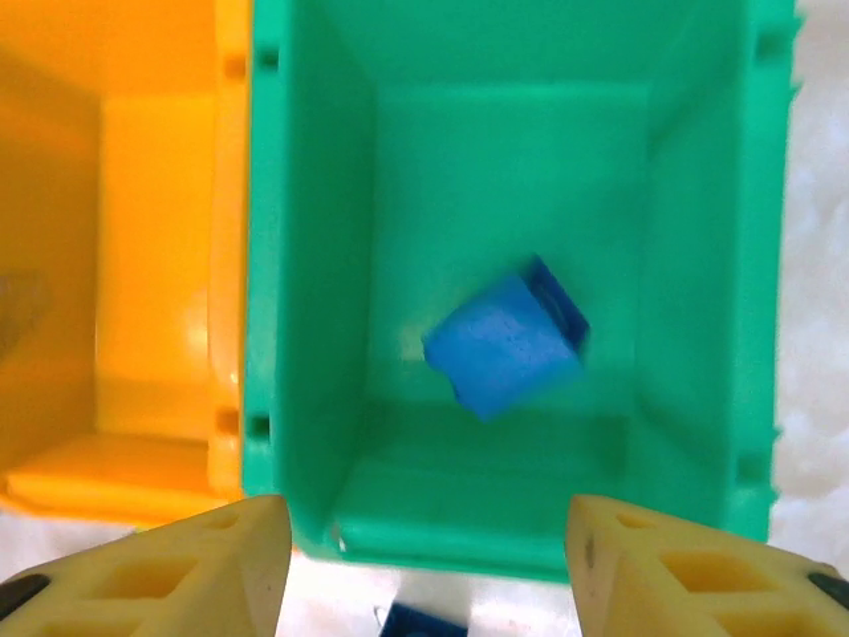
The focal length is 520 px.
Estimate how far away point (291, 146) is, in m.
0.13
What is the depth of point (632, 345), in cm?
18.6
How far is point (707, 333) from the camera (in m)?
0.12
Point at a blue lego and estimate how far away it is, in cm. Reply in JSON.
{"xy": [514, 339], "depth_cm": 15.6}
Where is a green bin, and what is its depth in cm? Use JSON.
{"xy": [441, 142], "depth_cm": 19.5}
